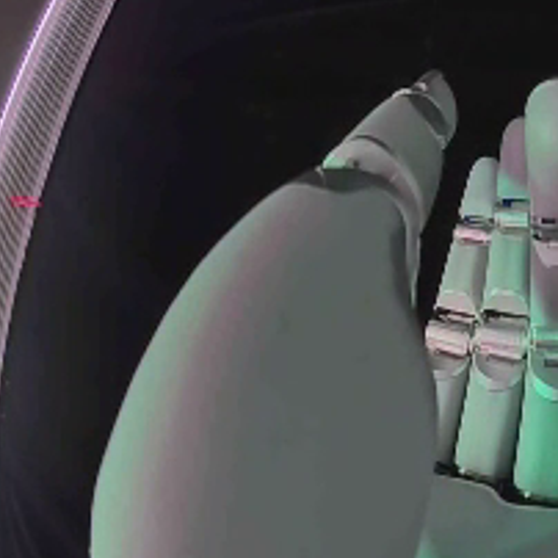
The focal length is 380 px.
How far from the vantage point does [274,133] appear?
83.6 cm

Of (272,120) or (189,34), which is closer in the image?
(272,120)

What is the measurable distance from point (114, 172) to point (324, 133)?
741 mm

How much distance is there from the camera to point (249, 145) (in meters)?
0.871

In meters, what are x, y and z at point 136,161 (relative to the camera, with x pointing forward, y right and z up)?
(1.105, -0.441, 0.274)

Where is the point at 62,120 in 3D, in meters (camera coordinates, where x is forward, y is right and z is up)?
(1.359, -0.888, 0.476)

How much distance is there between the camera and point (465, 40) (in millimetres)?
623

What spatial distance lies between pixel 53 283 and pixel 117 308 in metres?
0.408

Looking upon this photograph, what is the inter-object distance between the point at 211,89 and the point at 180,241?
0.339 metres

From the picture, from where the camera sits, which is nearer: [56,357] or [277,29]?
[277,29]

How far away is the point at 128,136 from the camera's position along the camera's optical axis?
1.157m

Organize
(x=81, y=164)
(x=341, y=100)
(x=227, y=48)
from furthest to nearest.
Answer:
(x=81, y=164), (x=227, y=48), (x=341, y=100)

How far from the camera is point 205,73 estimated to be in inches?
39.79

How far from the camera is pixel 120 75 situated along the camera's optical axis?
1269 mm

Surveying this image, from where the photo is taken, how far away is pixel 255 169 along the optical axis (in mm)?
849

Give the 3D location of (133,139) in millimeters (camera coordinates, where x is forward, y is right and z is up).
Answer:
(1136, -469, 338)

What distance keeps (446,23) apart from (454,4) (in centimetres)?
4.7

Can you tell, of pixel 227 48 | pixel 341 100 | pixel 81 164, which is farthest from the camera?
pixel 81 164

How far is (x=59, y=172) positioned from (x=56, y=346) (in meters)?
0.550

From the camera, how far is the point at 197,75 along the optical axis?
1.029 meters

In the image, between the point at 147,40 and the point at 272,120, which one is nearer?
the point at 272,120

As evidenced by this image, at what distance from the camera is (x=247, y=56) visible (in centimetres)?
93.6

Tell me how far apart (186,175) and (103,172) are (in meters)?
0.416
